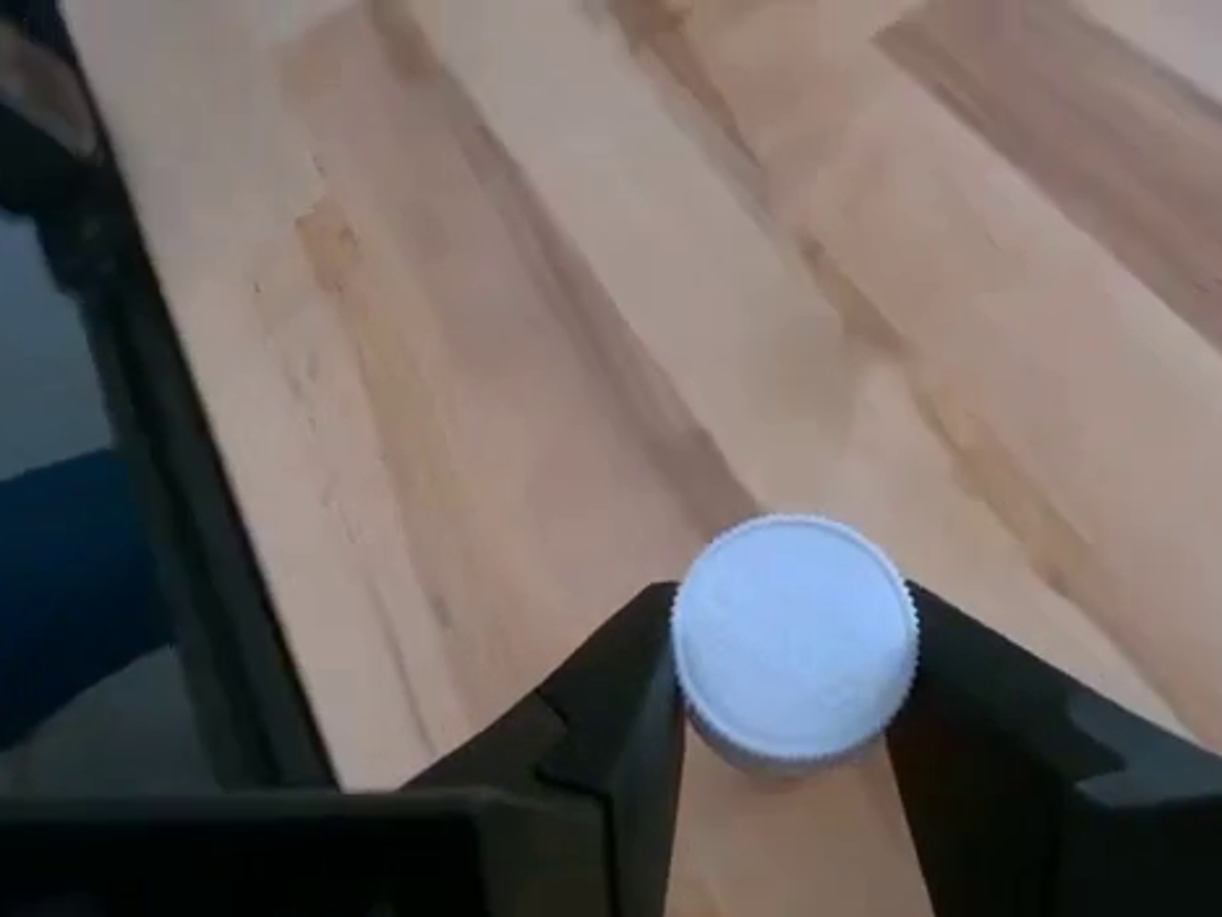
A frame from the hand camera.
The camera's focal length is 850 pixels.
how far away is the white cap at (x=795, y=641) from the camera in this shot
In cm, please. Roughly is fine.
~9 cm
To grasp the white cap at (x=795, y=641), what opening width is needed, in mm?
~26 mm
